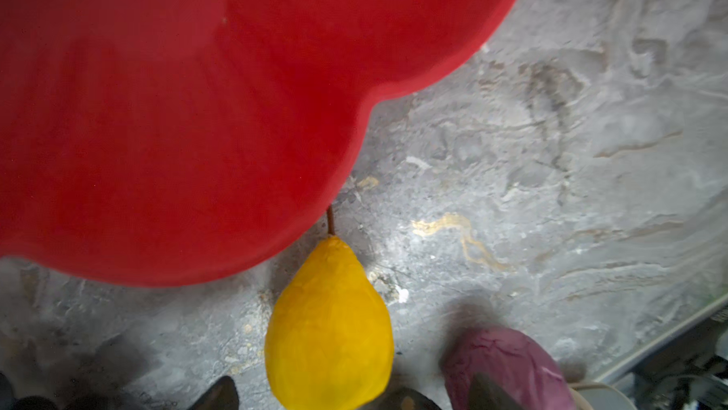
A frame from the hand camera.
> Suppose the image is mirrored across its horizontal midline. Is the purple fruit at (514, 370) then right or left of centre?
right
> Laying a cloth over one half of the frame, left or right, which half leaves the purple fruit at (514, 370) uncovered?
left
